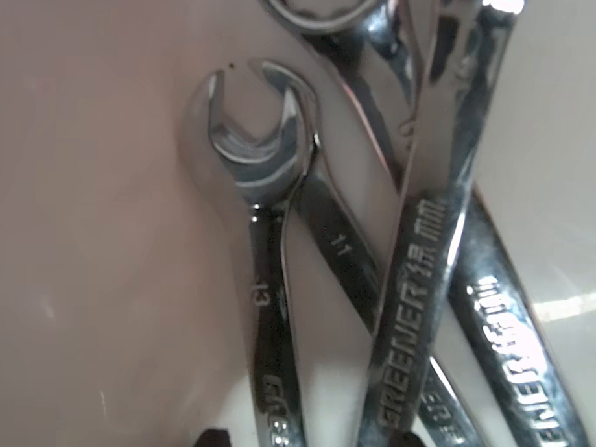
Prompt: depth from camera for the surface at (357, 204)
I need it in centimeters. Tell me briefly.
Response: From the lens, the surface at (357, 204) is about 9.7 cm away.

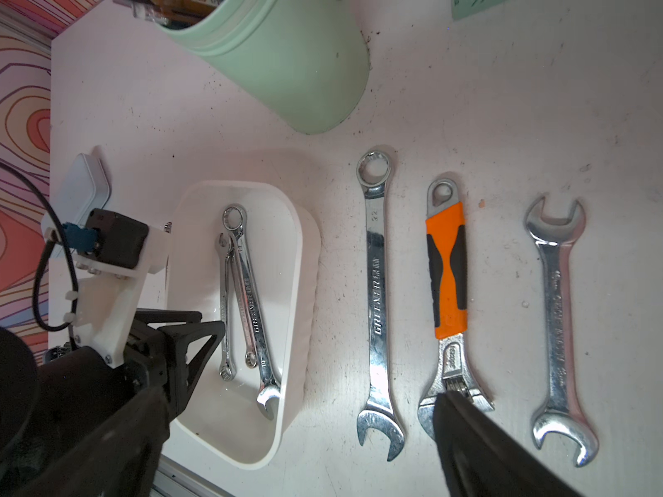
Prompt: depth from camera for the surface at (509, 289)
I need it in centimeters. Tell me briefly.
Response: From the lens, the surface at (509, 289) is about 23.0 cm away.

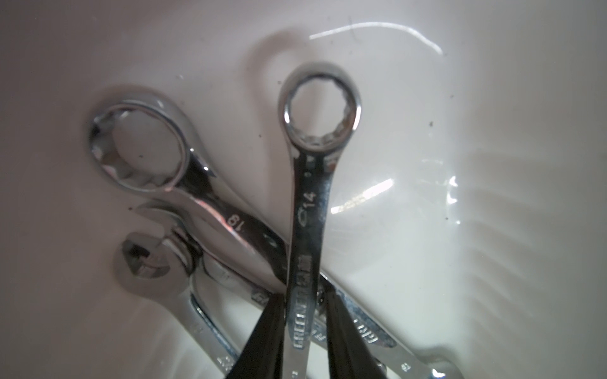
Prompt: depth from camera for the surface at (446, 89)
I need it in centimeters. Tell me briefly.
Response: From the lens, the surface at (446, 89) is about 7.1 cm away.

